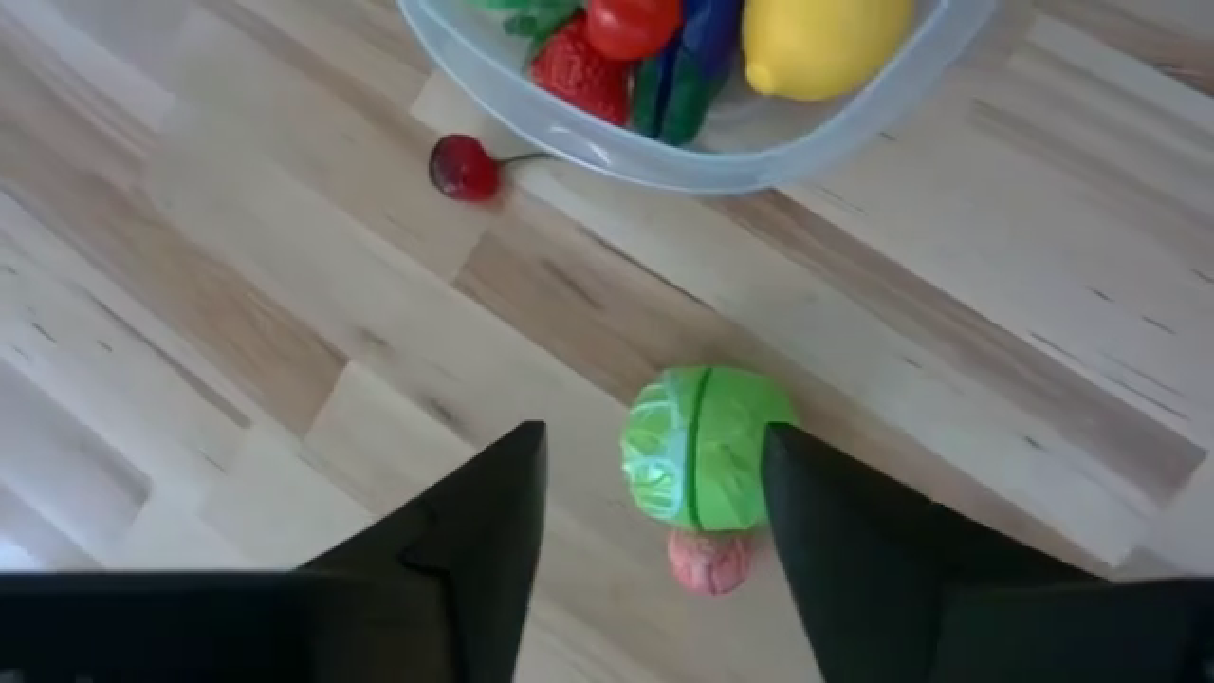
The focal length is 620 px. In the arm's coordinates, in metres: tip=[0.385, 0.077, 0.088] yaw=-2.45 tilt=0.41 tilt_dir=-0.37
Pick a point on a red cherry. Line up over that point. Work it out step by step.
Red cherry: pixel (465, 177)
Spot straight below the gripper: (695, 419)
Gap right in the image ≈ -0.077 m
Gap up in the image ≈ 0.077 m
Image right, in the arm's axes = (cos(yaw), sin(yaw)) = (cos(-2.45), sin(-2.45)) = (-0.770, -0.638)
Image up, in the arm's axes = (-sin(yaw), cos(yaw)) = (0.638, -0.770)
Move = gap right × image right + gap up × image up = -0.077 × (-0.770, -0.638) + 0.077 × (0.638, -0.770) = (0.108, -0.010) m
Target = tip + move = (0.385, 0.077) + (0.108, -0.010) = (0.493, 0.067) m
Distance to move = √(0.108² + (-0.010)²) = 0.108 m
Already lined up (within 0.02 m)? 0.108 ≥ 0.02, so no
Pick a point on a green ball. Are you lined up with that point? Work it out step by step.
Green ball: pixel (702, 414)
Spot straight below the gripper: (695, 419)
Gap right in the image ≈ 0.003 m
Gap up in the image ≈ 0.002 m
Image right, in the arm's axes = (cos(yaw), sin(yaw)) = (cos(-2.45), sin(-2.45)) = (-0.770, -0.638)
Image up, in the arm's axes = (-sin(yaw), cos(yaw)) = (0.638, -0.770)
Move = gap right × image right + gap up × image up = 0.003 × (-0.770, -0.638) + 0.002 × (0.638, -0.770) = (-0.001, -0.003) m
Target = tip + move = (0.385, 0.077) + (-0.001, -0.003) = (0.384, 0.074) m
Distance to move = √((-0.001)² + (-0.003)²) = 0.003 m
Lined up (within 0.02 m)? 0.003 < 0.02, so yes
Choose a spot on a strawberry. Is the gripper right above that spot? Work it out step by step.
Strawberry: pixel (575, 73)
Spot straight below the gripper: (695, 419)
Gap right in the image ≈ -0.033 m
Gap up in the image ≈ 0.098 m
Image right, in the arm's axes = (cos(yaw), sin(yaw)) = (cos(-2.45), sin(-2.45)) = (-0.770, -0.638)
Image up, in the arm's axes = (-sin(yaw), cos(yaw)) = (0.638, -0.770)
Move = gap right × image right + gap up × image up = -0.033 × (-0.770, -0.638) + 0.098 × (0.638, -0.770) = (0.088, -0.054) m
Target = tip + move = (0.385, 0.077) + (0.088, -0.054) = (0.473, 0.023) m
Distance to move = √(0.088² + (-0.054)²) = 0.103 m
Lined up (within 0.02 m)? 0.103 ≥ 0.02, so no
